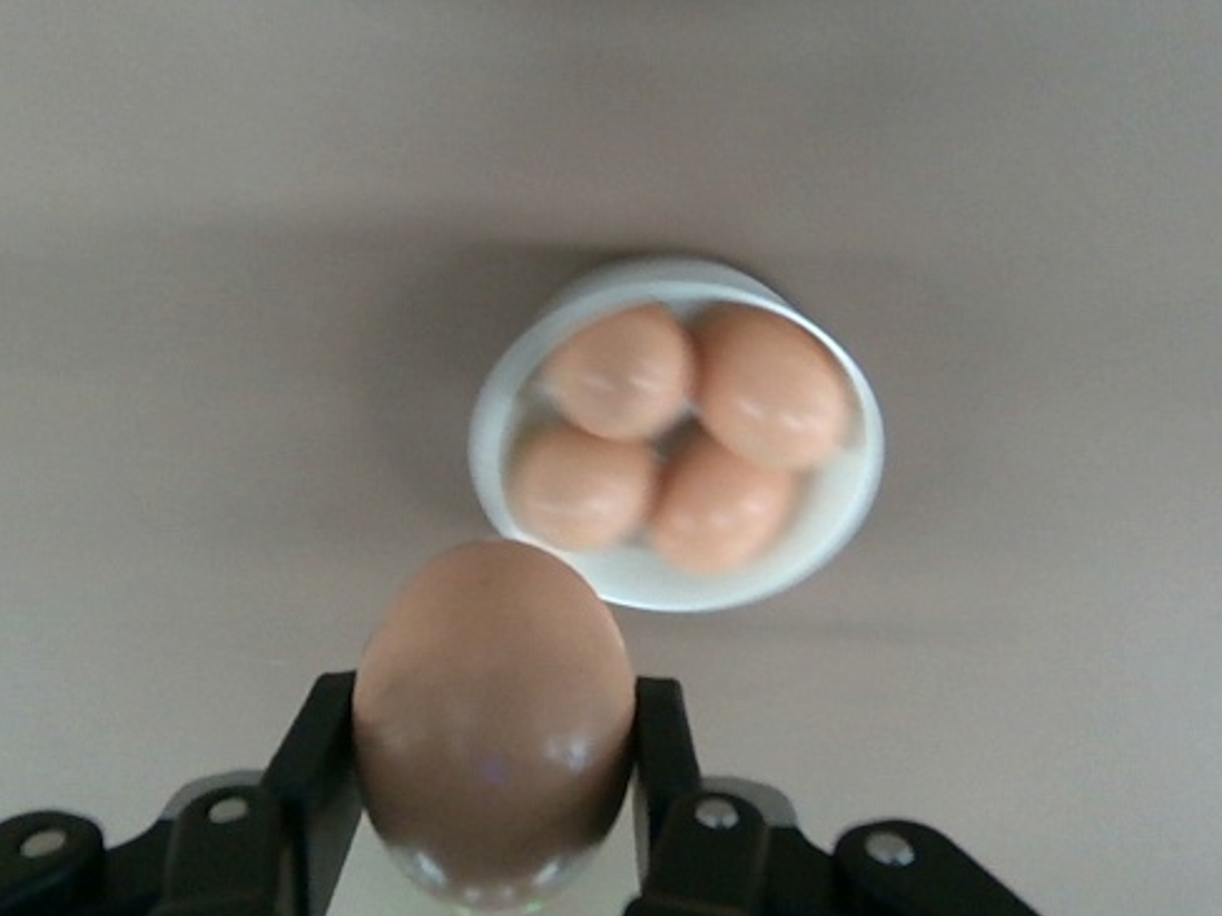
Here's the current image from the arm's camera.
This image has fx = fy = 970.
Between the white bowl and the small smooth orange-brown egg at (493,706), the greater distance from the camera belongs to the white bowl.
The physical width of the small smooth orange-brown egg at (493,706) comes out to 0.038 metres.
